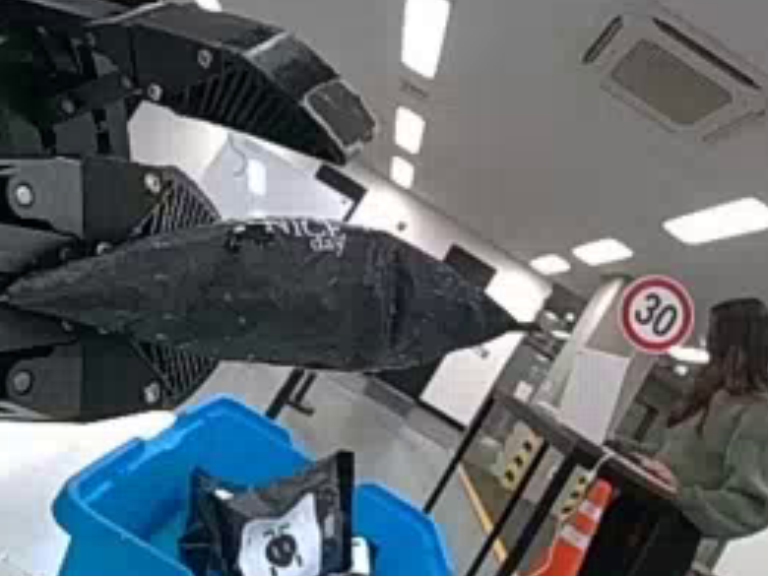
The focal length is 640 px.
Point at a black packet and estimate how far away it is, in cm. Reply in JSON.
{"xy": [267, 536], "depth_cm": 39.8}
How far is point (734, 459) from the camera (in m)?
1.69
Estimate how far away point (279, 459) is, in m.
0.55
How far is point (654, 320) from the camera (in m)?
3.85
